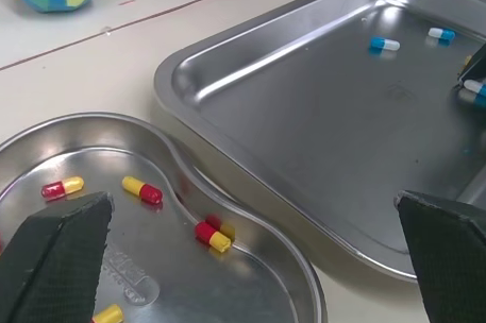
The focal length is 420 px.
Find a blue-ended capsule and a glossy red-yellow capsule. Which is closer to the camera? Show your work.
Blue-ended capsule: at (380, 44), depth ≈ 33.3 cm
Glossy red-yellow capsule: at (61, 188), depth ≈ 21.0 cm
Compare the depths: 21.0 < 33.3
Closer: glossy red-yellow capsule
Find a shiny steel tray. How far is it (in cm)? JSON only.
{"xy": [339, 126], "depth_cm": 26.4}
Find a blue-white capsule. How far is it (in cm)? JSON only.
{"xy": [446, 34], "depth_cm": 34.7}
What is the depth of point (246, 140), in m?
0.248
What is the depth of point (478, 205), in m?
0.210
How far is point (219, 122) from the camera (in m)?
0.259
